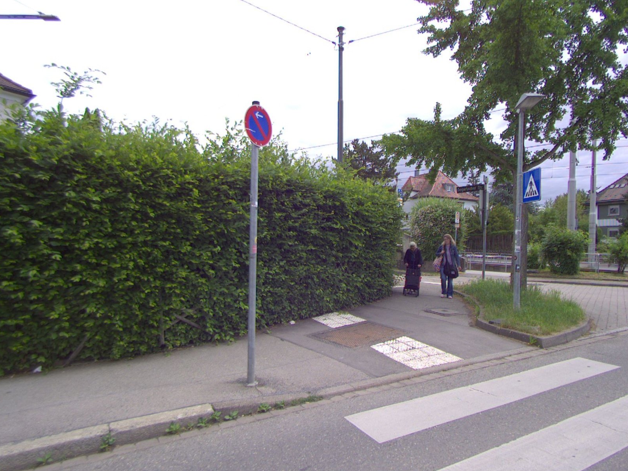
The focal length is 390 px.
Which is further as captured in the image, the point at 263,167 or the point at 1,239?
the point at 263,167

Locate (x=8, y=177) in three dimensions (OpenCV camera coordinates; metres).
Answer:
(-3.22, -0.58, 4.13)

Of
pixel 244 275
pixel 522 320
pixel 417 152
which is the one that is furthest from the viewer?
pixel 417 152

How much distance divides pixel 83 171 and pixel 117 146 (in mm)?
546

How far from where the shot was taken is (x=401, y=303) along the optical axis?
8670 mm

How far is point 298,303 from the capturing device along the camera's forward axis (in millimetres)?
6936

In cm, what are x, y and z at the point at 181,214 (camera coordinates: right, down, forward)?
(-175, -27, 516)

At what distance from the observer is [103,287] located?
4628 mm

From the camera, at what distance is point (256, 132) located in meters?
4.25

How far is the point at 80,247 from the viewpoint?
432cm

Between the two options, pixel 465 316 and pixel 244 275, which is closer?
pixel 244 275

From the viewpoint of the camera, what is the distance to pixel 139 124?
16.8ft

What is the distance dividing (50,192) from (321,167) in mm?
4894

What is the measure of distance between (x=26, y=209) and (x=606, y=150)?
12.1 metres

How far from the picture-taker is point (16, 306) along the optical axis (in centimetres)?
416

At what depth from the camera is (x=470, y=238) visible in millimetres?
43613

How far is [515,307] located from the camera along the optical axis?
7090 mm

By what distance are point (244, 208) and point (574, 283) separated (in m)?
14.5

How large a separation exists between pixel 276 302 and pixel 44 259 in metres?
3.30

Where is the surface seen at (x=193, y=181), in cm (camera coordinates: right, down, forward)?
(-165, -70, 534)

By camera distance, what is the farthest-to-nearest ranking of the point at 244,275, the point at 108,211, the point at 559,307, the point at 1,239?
the point at 559,307, the point at 244,275, the point at 108,211, the point at 1,239

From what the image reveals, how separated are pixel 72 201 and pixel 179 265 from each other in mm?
1432

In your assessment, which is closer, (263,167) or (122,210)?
(122,210)
